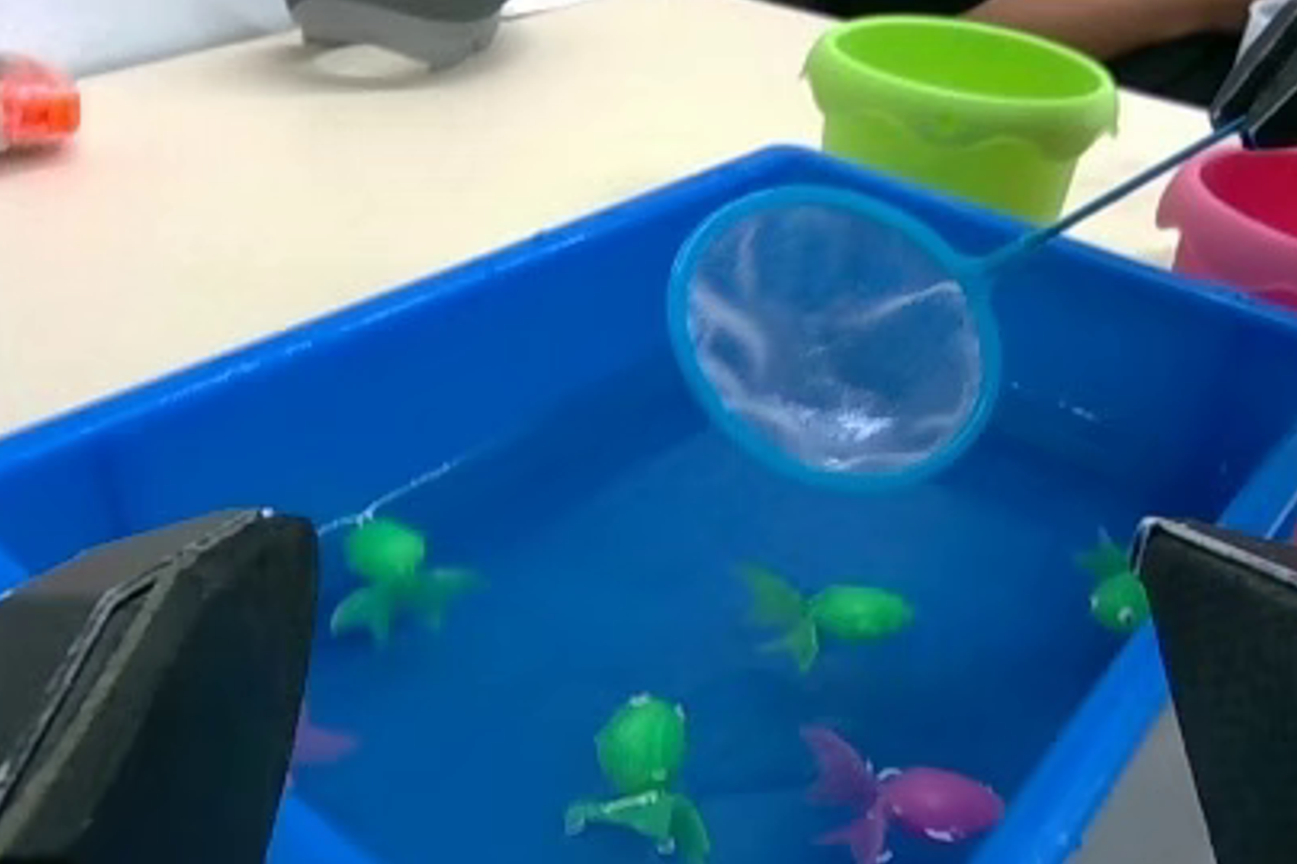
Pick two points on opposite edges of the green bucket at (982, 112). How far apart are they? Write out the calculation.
Real size ≈ 11.0 cm
Endpoints: (813, 55), (1086, 148)
Size in the image = sqrt((1086 - 813)^2 + (148 - 55)^2) = 288 px
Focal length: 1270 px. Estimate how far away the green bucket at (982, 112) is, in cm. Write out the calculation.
Distance from the camera = focal length * real size / size in the image = 1270 * 11.0 / 288 = 48.5 cm
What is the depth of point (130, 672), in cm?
6.7
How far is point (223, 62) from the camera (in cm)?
73.3
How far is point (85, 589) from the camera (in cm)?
7.5
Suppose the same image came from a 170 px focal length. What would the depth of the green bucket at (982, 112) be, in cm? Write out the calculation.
Distance from the camera = focal length * real size / size in the image = 170 * 11.0 / 288 = 6.5 cm
